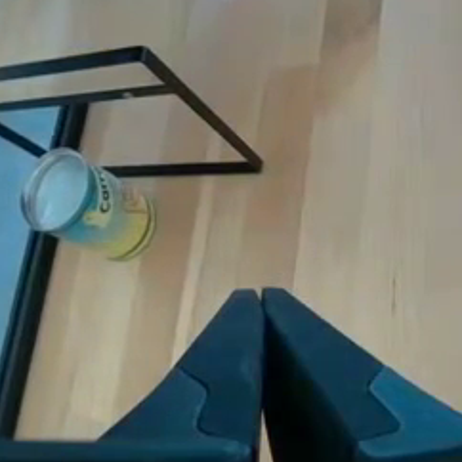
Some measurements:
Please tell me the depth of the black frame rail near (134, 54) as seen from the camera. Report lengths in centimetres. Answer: The camera is 36.8 cm from the black frame rail near (134, 54).
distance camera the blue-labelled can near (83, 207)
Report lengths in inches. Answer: 18.4 in.
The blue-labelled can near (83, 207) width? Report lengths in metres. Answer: Probably around 0.060 m.
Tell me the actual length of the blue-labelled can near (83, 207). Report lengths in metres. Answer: It measures roughly 0.111 m.
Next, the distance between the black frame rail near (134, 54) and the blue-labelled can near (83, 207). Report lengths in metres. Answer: Around 0.143 m.
